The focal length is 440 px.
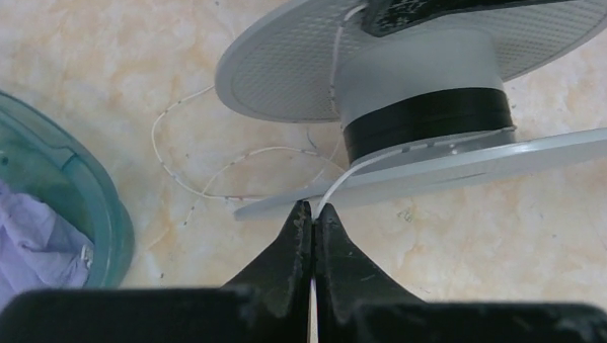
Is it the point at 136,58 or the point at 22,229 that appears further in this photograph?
the point at 136,58

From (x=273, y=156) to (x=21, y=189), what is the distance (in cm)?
23.5

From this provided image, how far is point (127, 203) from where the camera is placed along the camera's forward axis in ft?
1.274

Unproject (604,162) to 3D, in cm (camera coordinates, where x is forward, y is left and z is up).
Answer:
(33.0, -23.3, 0.7)

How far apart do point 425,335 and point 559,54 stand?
22.1 cm

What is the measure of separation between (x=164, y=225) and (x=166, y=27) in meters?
0.179

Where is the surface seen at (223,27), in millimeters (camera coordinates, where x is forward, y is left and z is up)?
(390, 72, 129)

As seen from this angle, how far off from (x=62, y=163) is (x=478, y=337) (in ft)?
1.084

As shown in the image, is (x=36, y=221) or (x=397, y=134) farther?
(x=36, y=221)

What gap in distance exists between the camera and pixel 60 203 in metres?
0.395

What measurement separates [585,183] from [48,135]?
15.89 inches

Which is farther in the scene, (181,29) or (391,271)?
(181,29)

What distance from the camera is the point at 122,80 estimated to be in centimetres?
40.1

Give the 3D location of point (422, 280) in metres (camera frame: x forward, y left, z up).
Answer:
(0.344, -0.093, -0.086)

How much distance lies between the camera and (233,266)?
36.8 centimetres

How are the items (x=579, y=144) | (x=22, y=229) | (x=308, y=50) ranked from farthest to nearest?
1. (x=22, y=229)
2. (x=308, y=50)
3. (x=579, y=144)

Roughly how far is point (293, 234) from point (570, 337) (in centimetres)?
8.5

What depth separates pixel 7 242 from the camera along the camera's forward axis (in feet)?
1.070

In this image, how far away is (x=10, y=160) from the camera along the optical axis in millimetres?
408

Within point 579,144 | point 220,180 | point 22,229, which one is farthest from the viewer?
point 220,180

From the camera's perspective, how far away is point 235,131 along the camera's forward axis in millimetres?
379

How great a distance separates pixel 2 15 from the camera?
1.405 ft

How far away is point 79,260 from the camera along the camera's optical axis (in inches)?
14.07
